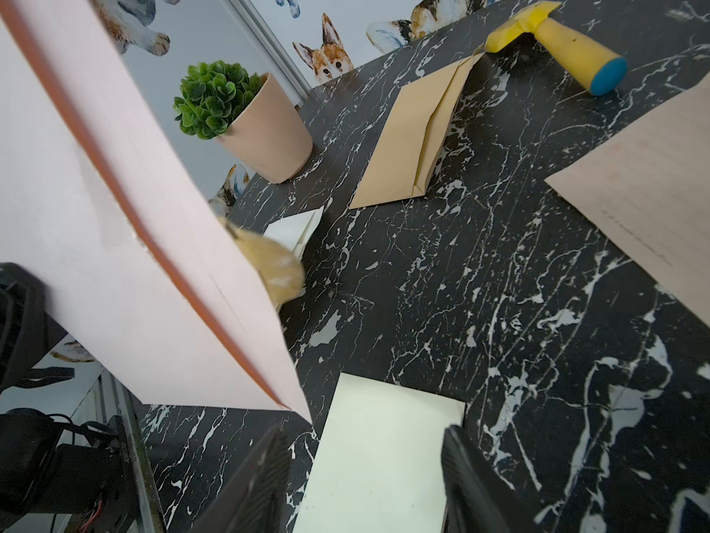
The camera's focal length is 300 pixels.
(1) The envelope near column 403, row 161 left of the gripper? (Y/N)
Solution: N
(2) In gripper-forward terms, how far away is the envelope near column 403, row 161 from the tips, in millimeters?
Solution: 299
(3) How far up or down in the gripper frame must the TCP shift to be aligned with the envelope near column 403, row 161, in millimeters?
Solution: up 38
